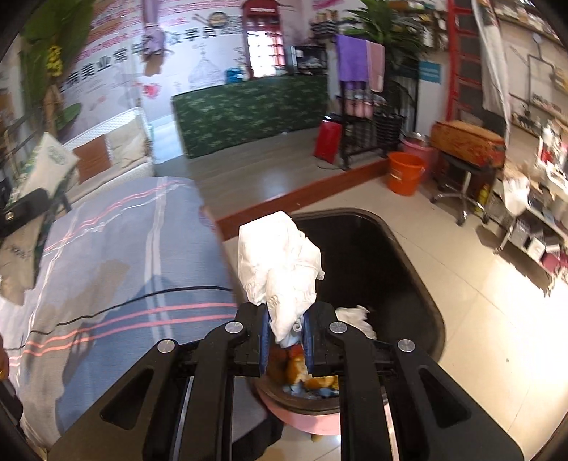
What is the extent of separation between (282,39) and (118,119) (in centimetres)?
217.1

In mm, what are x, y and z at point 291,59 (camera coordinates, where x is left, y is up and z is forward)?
(-86, 2090, 2134)

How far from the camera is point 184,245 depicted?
257mm

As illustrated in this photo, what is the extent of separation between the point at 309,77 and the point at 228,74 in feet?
3.173

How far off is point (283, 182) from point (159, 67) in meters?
2.057

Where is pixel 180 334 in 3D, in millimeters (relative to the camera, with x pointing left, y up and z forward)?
(99, -98, 179)

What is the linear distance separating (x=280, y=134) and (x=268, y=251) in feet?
8.478

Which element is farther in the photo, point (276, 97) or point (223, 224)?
point (276, 97)

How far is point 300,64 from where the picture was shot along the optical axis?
2178mm

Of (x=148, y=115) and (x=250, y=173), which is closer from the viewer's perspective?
(x=250, y=173)

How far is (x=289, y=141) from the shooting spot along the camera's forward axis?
2177mm

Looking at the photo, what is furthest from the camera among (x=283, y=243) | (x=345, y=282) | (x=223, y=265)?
(x=345, y=282)

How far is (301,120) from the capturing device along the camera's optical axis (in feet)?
8.131

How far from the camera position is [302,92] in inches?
90.34

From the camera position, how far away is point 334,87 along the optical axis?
234.9 cm

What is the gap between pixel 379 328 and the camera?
315mm

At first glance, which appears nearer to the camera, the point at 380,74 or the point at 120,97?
the point at 380,74

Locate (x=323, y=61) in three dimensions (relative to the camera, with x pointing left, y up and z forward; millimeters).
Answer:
(-497, 2187, 2236)

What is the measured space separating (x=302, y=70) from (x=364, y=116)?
1.483m

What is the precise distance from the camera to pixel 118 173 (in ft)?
3.835

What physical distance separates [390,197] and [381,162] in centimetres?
36.7

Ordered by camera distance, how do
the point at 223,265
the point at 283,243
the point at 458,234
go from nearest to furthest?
the point at 283,243 < the point at 223,265 < the point at 458,234

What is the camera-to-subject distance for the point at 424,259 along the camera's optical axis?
0.970 metres
